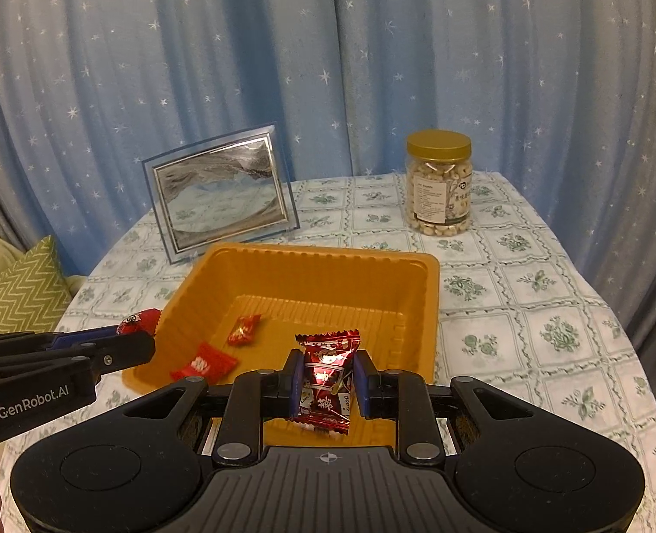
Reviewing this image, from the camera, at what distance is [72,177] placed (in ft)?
2.55

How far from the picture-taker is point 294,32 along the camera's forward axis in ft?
1.59

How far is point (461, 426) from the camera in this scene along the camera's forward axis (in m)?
0.07

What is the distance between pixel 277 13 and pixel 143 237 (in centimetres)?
51.1

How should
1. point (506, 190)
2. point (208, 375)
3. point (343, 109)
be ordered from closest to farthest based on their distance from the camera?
point (208, 375) < point (506, 190) < point (343, 109)

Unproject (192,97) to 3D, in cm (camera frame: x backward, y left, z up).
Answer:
(-61.3, 30.3, 38.6)

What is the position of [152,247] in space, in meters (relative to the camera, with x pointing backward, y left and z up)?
(-0.543, 0.329, 0.038)

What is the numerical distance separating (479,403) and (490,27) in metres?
0.68

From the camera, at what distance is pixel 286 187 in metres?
0.48

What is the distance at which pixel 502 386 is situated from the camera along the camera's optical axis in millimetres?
261

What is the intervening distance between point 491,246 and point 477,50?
0.41 m

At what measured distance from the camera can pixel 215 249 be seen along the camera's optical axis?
0.38 m

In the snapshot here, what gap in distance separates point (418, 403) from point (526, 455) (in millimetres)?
32

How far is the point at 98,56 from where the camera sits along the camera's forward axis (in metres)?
0.52

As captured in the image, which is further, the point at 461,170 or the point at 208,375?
the point at 461,170

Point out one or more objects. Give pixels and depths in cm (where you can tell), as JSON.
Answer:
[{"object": "green cushion", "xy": [22, 288]}, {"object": "orange plastic tray", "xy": [312, 263], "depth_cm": 35.3}, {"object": "gold lid", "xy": [439, 145], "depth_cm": 39.0}, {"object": "dark red snack packet", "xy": [327, 381], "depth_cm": 13.1}, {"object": "red candy", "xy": [139, 321], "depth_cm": 16.3}]

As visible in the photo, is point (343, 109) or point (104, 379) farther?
point (343, 109)

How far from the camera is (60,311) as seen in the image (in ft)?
2.31
